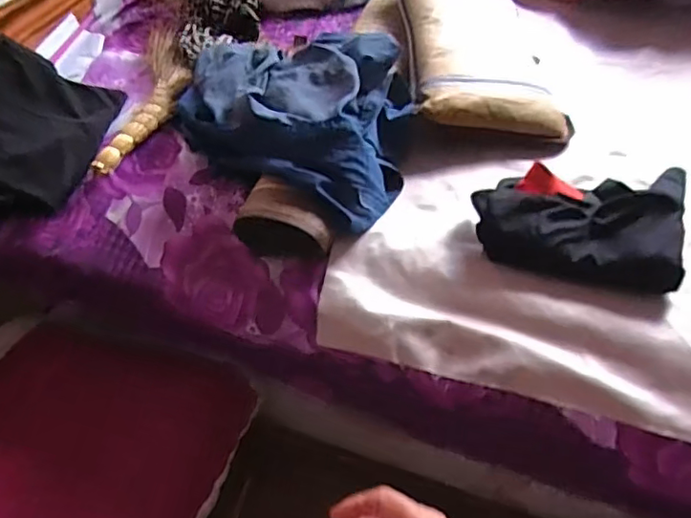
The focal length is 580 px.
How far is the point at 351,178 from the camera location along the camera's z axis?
2.541 feet

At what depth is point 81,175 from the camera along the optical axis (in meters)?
0.894

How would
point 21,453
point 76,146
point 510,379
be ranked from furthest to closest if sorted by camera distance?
1. point 76,146
2. point 21,453
3. point 510,379

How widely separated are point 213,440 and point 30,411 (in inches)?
11.29

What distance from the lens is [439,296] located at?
2.401ft

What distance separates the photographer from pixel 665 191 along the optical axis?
2.571ft

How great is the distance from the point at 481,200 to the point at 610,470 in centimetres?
35.5

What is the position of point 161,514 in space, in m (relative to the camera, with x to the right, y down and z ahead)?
(-0.257, 0.359, 0.796)

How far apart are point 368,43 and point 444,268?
0.384 meters

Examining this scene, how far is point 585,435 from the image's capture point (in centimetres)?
67.8

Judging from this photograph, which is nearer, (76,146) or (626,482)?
(626,482)

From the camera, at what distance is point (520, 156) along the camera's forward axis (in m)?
0.899

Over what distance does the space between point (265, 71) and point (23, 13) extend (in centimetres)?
49.5

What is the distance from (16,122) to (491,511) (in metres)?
1.105

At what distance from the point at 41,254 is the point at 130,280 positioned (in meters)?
0.167

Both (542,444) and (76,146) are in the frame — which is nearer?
(542,444)

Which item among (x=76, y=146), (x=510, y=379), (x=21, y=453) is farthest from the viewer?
(x=76, y=146)

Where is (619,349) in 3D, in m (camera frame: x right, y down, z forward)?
(0.312, 0.103, 0.688)

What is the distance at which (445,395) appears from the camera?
70.0cm

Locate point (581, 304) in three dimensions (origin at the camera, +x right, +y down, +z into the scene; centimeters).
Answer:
(28.1, 5.4, 71.7)

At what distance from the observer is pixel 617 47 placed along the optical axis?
1118mm

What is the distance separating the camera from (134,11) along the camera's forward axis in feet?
4.072

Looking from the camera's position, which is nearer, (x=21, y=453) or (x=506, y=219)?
(x=506, y=219)
